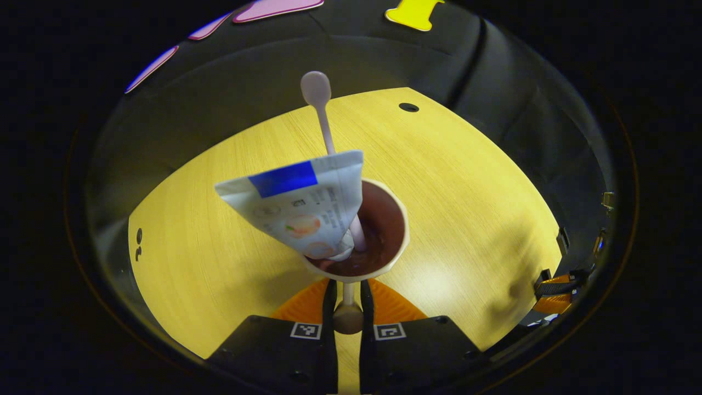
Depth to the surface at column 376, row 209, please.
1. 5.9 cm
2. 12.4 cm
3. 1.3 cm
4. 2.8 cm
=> 2
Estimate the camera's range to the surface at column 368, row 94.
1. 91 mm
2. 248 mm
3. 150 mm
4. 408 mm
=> 4
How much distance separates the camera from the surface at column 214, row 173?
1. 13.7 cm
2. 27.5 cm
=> 2
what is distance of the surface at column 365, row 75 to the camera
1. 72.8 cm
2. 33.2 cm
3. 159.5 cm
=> 2
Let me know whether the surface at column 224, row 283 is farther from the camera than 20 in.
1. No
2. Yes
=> 1
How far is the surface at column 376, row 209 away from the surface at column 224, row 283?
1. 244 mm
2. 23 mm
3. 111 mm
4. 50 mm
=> 1
